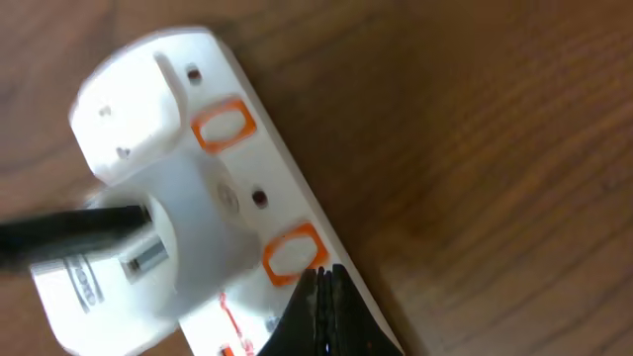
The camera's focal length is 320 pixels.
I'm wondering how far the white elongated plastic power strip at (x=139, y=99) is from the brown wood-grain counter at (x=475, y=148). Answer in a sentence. Taking depth into account, the brown wood-grain counter at (x=475, y=148) and the white elongated plastic power strip at (x=139, y=99) are 12.8 cm apart.
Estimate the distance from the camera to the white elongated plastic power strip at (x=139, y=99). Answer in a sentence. The white elongated plastic power strip at (x=139, y=99) sits 12.0 cm from the camera.
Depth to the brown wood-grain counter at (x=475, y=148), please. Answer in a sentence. Seen from the camera, the brown wood-grain counter at (x=475, y=148) lies at a depth of 12.1 cm.
